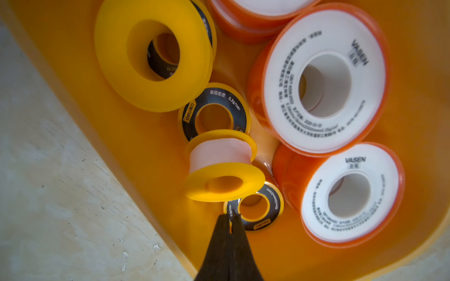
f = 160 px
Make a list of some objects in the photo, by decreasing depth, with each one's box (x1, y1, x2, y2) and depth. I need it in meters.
1. black yellow tape spool: [224, 181, 284, 231]; 0.139 m
2. orange white tape spool: [274, 142, 405, 248]; 0.110 m
3. black yellow tape spool: [178, 83, 251, 141]; 0.110 m
4. black yellow tape spool: [147, 0, 217, 79]; 0.101 m
5. orange white tape spool: [207, 0, 283, 44]; 0.089 m
6. yellow tape spool: [94, 0, 213, 112]; 0.075 m
7. orange white tape spool: [247, 3, 390, 157]; 0.074 m

